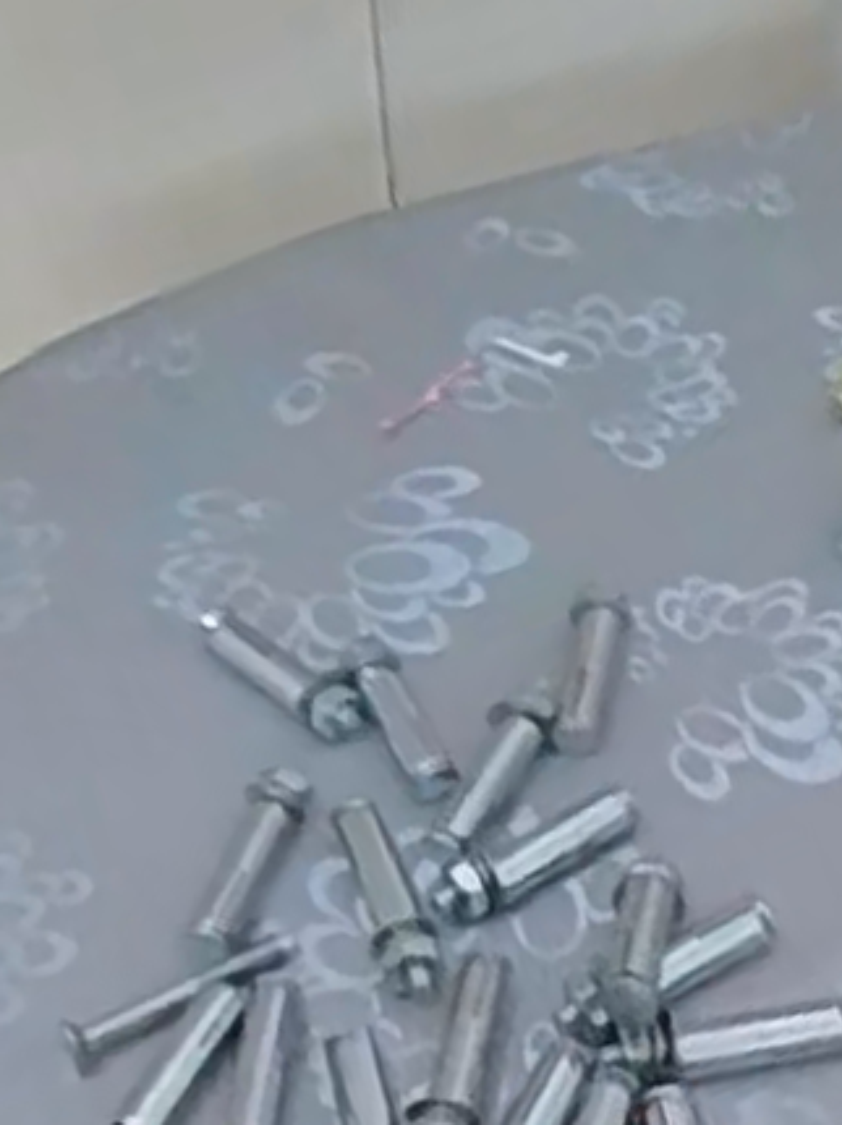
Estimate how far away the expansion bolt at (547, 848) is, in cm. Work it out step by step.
Opposite edges: (433, 906), (639, 814)
Actual size ≈ 5.3 cm
Size in the image = sqrt((639 - 433)^2 + (906 - 814)^2) = 226 px
Focal length ≈ 1840 px
Distance from the camera = focal length * actual size / size in the image = 1840 * 5.3 / 226 = 43.2 cm
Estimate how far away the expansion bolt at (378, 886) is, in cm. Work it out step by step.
Opposite edges: (359, 798), (420, 999)
Actual size ≈ 5.0 cm
Size in the image = sqrt((420 - 359)^2 + (999 - 798)^2) = 210 px
Distance from the camera = focal length * actual size / size in the image = 1840 * 5.0 / 210 = 43.8 cm
